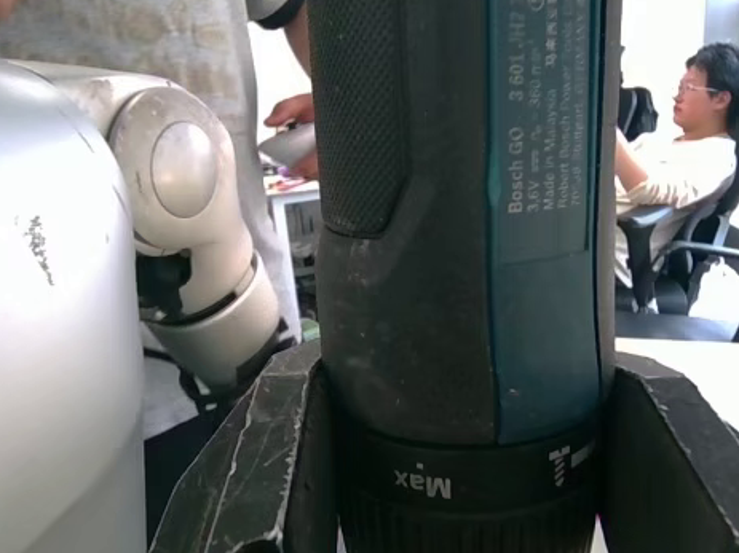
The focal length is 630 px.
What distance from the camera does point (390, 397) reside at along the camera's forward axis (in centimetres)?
7.4

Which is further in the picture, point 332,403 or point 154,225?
point 154,225

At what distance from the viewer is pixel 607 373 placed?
0.077m

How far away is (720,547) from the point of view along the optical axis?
55 mm

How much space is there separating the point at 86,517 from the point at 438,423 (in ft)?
0.480

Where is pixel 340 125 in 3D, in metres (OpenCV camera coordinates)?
(-0.003, -0.017, 0.070)

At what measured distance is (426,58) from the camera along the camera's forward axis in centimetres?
6.2

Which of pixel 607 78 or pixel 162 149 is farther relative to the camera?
pixel 162 149

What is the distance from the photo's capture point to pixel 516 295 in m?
0.067

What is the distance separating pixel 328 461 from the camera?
81mm

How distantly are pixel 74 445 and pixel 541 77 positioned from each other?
6.20 inches

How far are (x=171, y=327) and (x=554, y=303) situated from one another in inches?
10.00

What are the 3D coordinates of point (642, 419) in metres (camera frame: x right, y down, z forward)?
(0.033, 0.017, 0.072)

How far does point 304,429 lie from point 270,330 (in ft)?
0.848

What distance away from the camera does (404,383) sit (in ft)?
0.236

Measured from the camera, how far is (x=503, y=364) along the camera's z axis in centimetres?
6.9

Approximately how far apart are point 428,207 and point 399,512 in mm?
39

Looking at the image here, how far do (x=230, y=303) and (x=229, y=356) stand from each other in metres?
0.030

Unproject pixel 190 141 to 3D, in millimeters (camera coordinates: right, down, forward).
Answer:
(-70, -53, 253)

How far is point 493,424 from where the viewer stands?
0.071 m

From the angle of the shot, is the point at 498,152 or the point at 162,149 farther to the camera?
the point at 162,149
